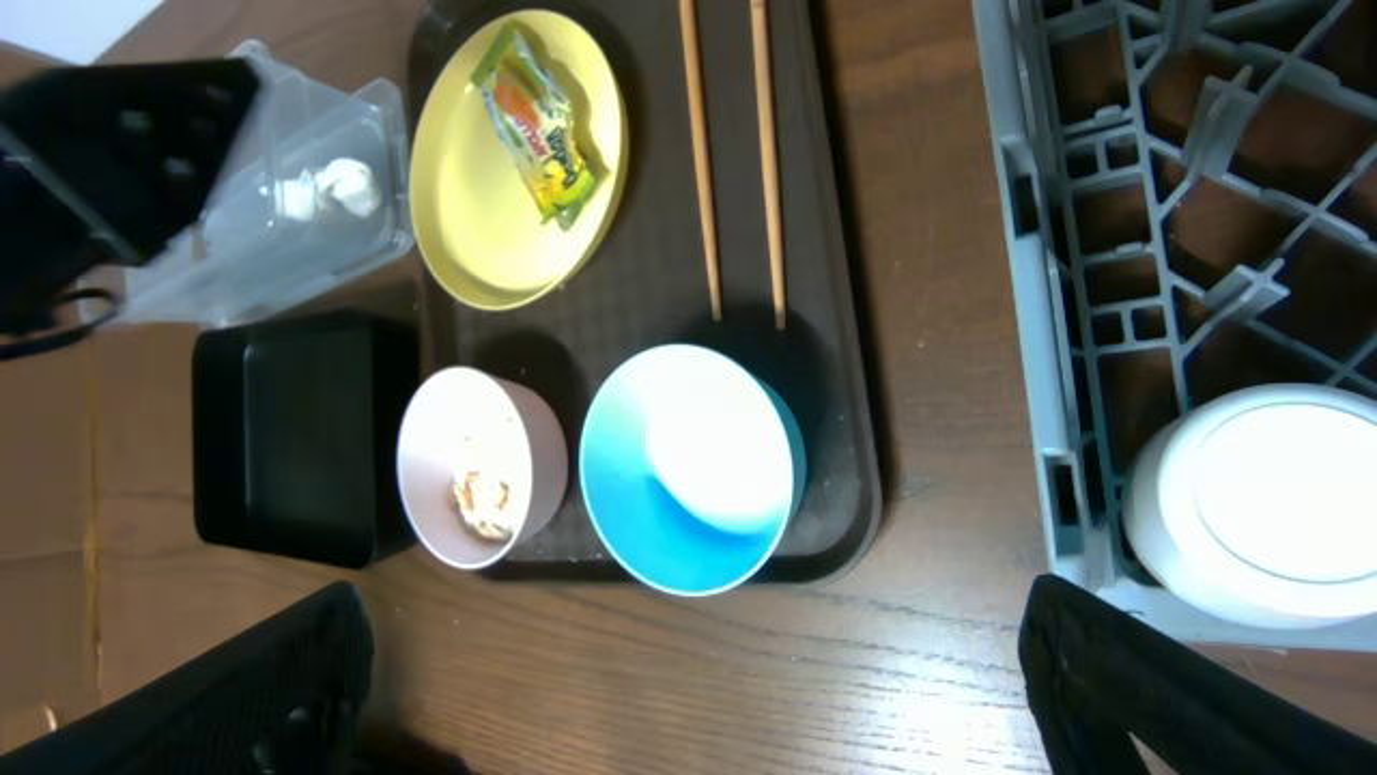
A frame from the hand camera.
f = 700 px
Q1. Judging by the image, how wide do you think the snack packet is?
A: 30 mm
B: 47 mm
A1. B

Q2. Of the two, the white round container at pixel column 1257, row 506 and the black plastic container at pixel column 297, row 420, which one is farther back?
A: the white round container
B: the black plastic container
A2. B

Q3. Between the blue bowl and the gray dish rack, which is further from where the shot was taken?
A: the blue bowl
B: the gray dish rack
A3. A

